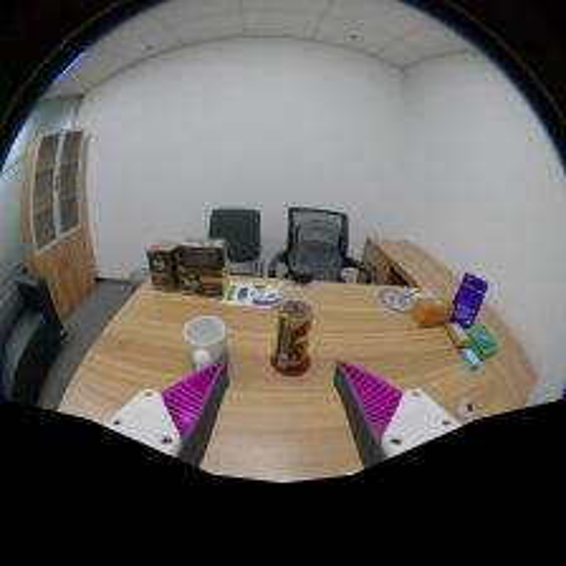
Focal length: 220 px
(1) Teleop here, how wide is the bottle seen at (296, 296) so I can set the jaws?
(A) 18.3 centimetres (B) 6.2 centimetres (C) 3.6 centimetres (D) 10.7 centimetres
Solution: (B) 6.2 centimetres
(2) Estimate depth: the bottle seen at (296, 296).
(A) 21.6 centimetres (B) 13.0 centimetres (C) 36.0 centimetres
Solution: (C) 36.0 centimetres
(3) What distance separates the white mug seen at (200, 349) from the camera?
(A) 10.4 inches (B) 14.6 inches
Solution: (B) 14.6 inches
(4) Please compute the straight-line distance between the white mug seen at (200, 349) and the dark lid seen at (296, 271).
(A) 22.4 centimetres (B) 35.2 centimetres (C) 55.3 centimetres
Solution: (A) 22.4 centimetres
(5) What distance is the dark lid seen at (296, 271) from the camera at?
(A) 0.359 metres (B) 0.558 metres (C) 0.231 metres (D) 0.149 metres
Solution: (A) 0.359 metres
